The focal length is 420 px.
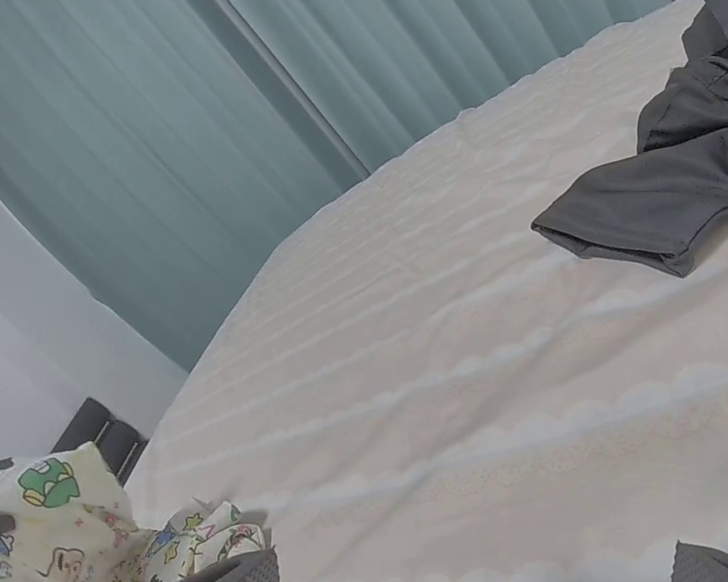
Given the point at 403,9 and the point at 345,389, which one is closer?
the point at 345,389

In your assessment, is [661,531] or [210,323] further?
[210,323]

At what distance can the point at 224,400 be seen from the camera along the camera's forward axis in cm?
64.2

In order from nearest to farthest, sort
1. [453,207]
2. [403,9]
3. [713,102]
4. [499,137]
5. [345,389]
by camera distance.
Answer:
[713,102], [345,389], [453,207], [499,137], [403,9]

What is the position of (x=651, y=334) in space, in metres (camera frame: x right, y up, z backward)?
(0.147, -0.020, -0.184)

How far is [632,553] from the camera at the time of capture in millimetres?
119

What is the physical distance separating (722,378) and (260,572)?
0.193 meters

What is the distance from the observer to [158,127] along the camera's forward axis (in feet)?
5.328

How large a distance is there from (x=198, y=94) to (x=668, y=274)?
5.572ft

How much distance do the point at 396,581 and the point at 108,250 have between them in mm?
2288

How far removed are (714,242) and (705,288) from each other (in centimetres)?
4.4

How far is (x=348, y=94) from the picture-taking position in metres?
1.402

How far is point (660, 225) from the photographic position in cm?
21.0

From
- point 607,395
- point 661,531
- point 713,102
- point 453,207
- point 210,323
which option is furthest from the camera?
point 210,323

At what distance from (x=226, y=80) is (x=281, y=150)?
32.1 centimetres

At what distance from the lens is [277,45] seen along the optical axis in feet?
4.439

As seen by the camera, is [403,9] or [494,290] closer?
[494,290]

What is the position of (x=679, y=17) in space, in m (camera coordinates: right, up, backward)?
(0.567, 0.561, -0.596)

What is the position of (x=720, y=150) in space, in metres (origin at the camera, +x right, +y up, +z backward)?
(0.235, 0.106, -0.217)

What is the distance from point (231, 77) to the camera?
4.775ft

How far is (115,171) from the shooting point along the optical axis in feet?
5.843

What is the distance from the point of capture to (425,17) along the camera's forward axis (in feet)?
3.942

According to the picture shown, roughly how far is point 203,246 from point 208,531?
1796mm
